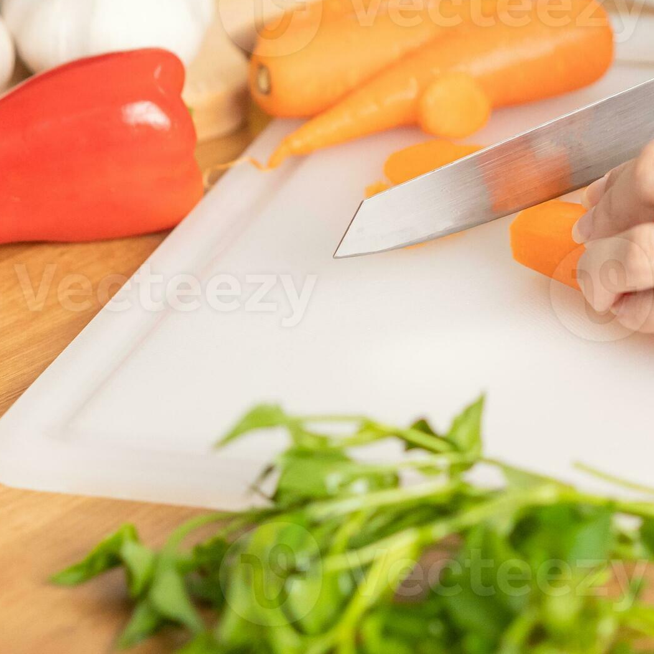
Prompt: Measure the width of the carrot near (485, 55) from the image. (Unit: cm)
Response: ~3.1 centimetres

Prompt: If I'm looking through this camera, how far away is the red bell pepper near (57, 159)? (Unit: cm)
Response: ~91.6 centimetres

Prompt: How far into the scene is the carrot near (485, 55), counting from the camera? (Unit: cm)
Response: ~98.6 centimetres

Prompt: Work out how far the kitchen knife near (589, 137) is from the camera's viewpoint. (Unit: cm)
Response: ~89.1 centimetres

